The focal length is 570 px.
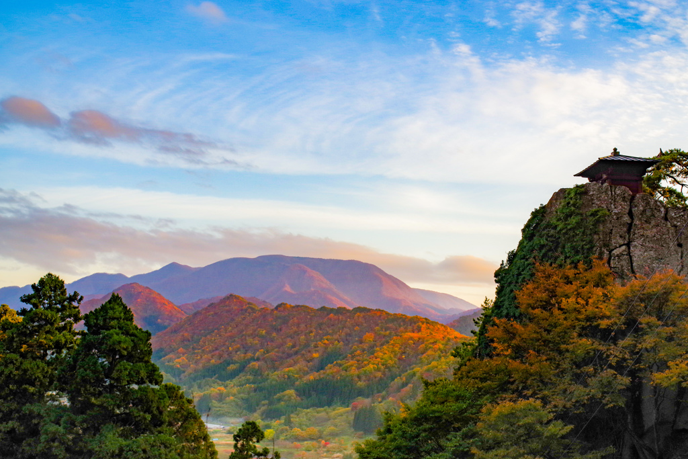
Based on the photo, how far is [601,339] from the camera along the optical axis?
23.0 metres

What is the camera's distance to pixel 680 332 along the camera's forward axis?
20.1m

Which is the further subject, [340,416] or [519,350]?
[340,416]

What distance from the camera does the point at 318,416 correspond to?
215 ft

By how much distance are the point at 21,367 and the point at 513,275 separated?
71.7 feet

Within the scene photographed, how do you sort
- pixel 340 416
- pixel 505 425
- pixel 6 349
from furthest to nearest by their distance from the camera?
pixel 340 416 → pixel 6 349 → pixel 505 425

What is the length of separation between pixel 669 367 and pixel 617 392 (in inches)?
81.4

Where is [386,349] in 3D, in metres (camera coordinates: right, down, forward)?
(5.79, 16.33, 77.19)

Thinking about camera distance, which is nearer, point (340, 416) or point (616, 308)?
point (616, 308)

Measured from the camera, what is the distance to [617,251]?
25.4 metres

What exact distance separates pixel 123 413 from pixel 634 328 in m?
20.2

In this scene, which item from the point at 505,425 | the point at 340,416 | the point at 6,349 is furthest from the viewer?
the point at 340,416

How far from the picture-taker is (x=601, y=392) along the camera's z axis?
20.9m

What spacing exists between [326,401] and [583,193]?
52.4 metres

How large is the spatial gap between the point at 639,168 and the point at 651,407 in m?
11.4

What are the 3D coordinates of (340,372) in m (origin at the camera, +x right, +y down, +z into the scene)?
(-0.50, 19.23, 76.38)

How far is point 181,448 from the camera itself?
76.3ft

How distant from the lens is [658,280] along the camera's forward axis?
21328 millimetres

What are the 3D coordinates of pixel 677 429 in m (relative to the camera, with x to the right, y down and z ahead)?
(12.66, 7.60, 21.56)

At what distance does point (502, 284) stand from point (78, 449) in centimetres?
2017

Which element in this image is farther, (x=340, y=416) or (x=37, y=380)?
(x=340, y=416)

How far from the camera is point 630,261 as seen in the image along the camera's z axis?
25.0 m

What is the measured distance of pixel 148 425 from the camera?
22.3 meters
